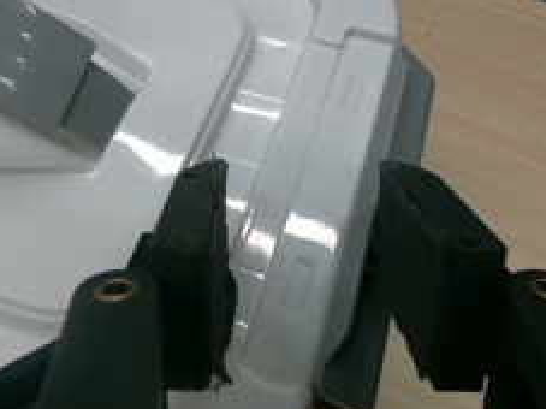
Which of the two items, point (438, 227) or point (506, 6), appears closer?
point (438, 227)

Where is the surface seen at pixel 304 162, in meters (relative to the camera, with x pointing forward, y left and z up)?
(0.119, -0.007, 0.010)

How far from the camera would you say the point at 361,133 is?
12.2cm

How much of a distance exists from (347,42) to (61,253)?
9.5 centimetres

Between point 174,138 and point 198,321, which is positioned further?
point 174,138

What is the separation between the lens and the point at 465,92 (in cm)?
30.3

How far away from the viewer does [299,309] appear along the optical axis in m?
0.10

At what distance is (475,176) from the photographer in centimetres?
27.6

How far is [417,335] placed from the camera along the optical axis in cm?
8.2

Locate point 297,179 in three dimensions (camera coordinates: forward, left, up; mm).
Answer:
(116, -5, 6)

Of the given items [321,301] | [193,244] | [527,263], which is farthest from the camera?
[527,263]

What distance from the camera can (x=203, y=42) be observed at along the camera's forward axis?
16.4 cm

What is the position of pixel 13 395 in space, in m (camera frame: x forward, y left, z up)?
(0.061, 0.030, -0.022)

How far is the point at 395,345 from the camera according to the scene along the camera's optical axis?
0.763 ft

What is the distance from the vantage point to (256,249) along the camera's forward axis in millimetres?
106

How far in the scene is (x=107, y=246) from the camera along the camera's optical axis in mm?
131

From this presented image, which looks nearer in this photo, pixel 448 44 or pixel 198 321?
pixel 198 321

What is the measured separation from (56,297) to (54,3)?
4.21 inches

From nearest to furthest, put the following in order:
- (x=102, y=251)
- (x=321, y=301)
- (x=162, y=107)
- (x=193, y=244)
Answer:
(x=193, y=244) → (x=321, y=301) → (x=102, y=251) → (x=162, y=107)

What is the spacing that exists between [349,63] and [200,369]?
93mm

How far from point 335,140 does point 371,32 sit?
0.04m

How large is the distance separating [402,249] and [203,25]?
0.370ft

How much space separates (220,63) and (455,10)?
238 millimetres
